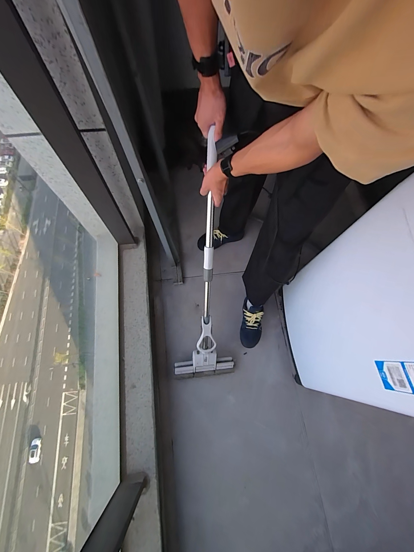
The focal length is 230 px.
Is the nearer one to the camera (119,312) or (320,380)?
(320,380)

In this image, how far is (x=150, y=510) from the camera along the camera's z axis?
2.805ft

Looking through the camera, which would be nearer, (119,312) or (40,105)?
(40,105)

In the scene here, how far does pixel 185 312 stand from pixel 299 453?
31.88 inches

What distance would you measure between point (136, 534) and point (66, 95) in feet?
4.57

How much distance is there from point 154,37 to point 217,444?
6.162 ft

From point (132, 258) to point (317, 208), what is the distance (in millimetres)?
861

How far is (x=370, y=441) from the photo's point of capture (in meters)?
1.06

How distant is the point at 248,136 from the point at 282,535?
142.2 centimetres

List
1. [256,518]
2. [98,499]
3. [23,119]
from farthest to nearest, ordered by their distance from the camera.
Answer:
[256,518]
[98,499]
[23,119]

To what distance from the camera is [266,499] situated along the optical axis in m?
0.98

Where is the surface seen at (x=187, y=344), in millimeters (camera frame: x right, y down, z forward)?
(-94, 339, 1158)

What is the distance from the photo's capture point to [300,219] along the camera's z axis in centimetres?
66.4

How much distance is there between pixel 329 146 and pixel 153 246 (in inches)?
43.29

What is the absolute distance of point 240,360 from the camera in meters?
1.13

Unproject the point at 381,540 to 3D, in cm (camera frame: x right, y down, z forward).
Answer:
(71.2, 108.1, 96.0)

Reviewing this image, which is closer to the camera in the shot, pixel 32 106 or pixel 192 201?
pixel 32 106

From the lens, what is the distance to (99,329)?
42.01 inches

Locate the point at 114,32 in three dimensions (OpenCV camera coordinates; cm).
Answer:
(-29.4, -77.7, 75.0)

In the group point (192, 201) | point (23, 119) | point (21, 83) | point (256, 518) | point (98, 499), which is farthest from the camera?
point (192, 201)

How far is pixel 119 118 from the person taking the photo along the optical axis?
51.9cm

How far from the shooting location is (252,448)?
41.02 inches

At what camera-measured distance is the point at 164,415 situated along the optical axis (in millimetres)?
1058
